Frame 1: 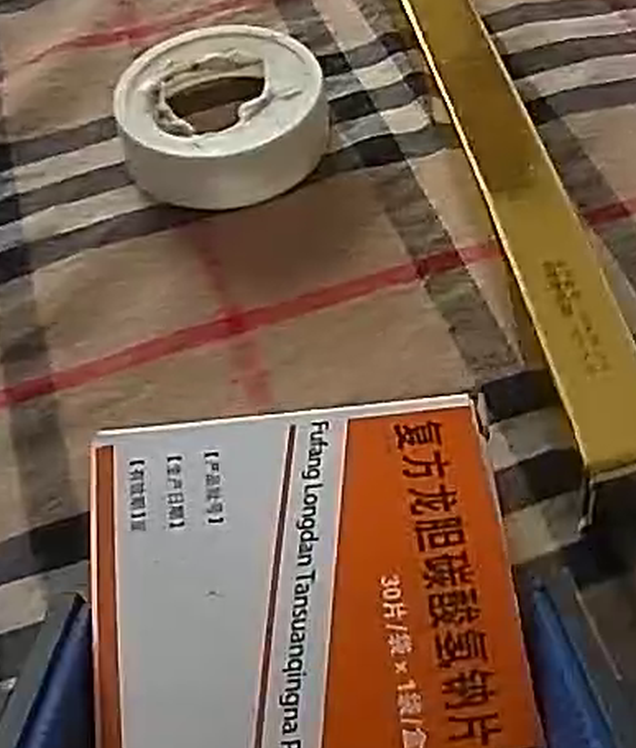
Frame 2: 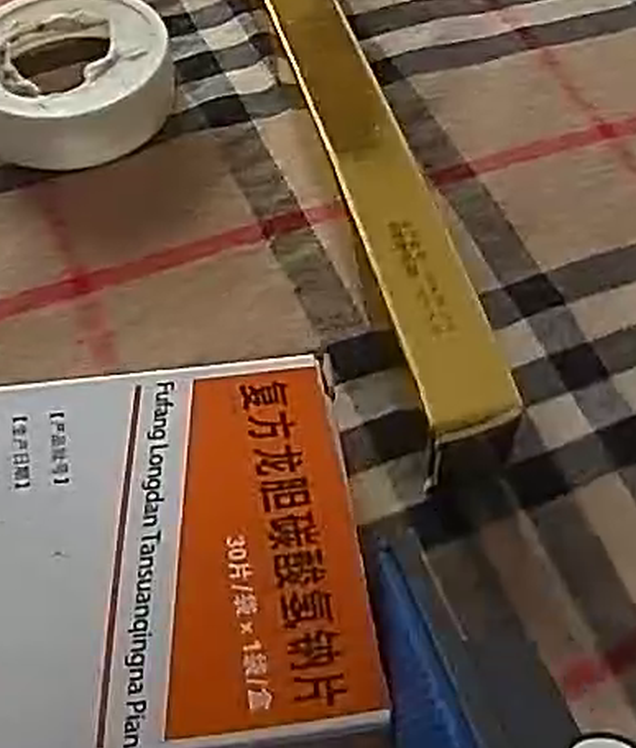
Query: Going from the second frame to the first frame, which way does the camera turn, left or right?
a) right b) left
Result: b)
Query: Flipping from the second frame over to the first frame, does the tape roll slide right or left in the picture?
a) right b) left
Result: a)
